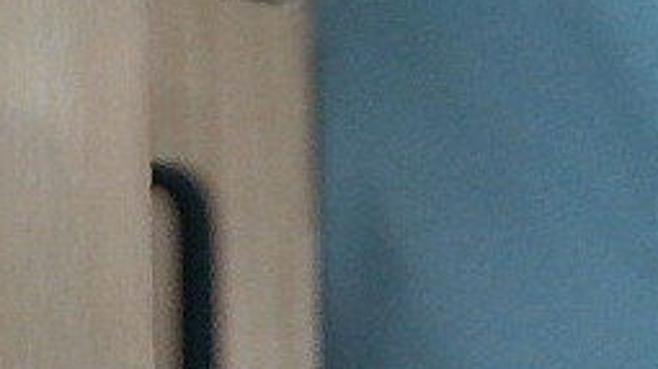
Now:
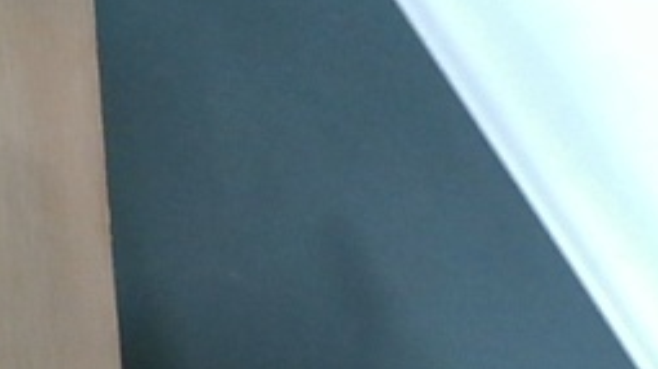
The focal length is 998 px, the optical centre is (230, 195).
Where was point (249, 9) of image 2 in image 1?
out of view
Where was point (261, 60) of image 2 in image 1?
out of view
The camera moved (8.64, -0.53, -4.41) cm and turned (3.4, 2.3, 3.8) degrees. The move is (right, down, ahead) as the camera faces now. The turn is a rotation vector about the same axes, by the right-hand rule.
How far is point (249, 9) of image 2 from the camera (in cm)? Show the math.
Match in image 1: out of view, so can't triangulate
Depth: about 38.7 cm
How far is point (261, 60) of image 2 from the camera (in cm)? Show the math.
Match in image 1: out of view, so can't triangulate
Depth: about 38.4 cm
